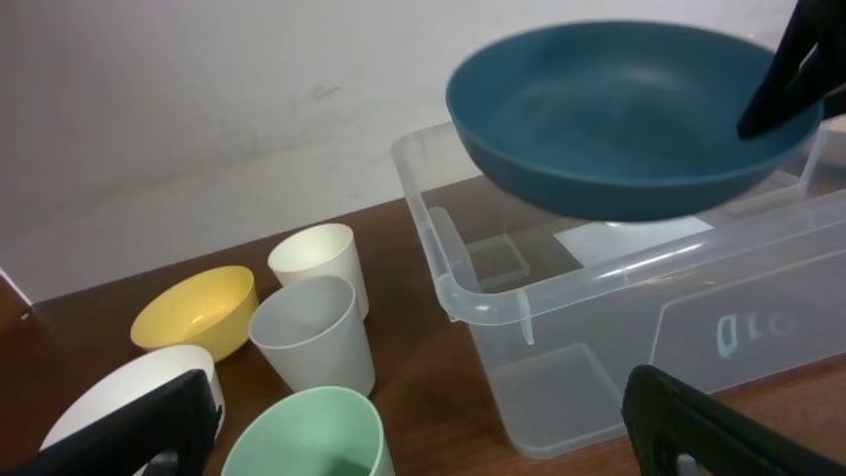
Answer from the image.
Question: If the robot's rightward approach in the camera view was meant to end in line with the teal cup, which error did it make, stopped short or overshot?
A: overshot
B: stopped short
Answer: A: overshot

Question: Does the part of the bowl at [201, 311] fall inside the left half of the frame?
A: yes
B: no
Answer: A: yes

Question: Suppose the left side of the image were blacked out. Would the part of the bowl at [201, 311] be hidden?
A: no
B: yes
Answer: B: yes

